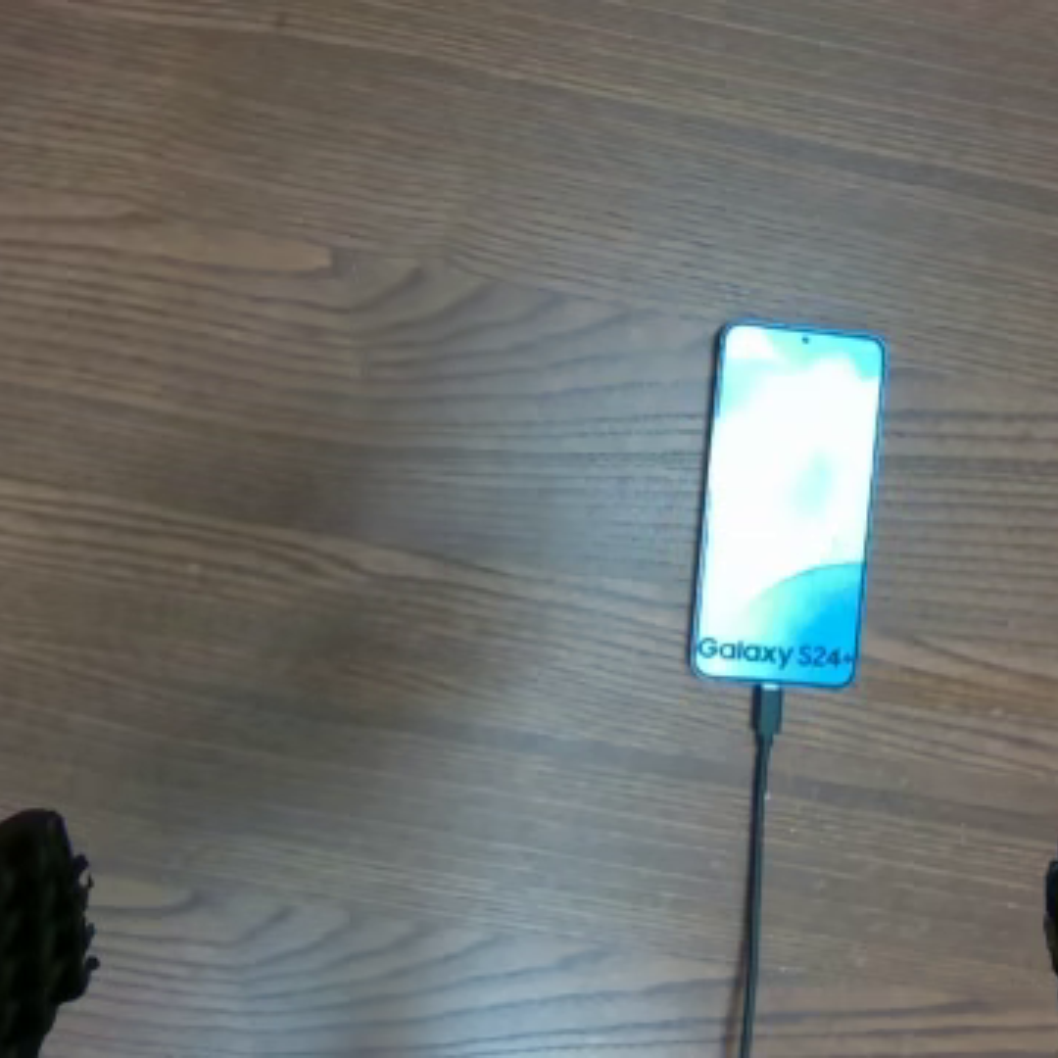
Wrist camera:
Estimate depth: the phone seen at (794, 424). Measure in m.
about 0.421 metres
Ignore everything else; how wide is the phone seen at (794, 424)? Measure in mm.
about 74 millimetres
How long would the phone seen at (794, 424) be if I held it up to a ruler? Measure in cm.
about 15.6 centimetres
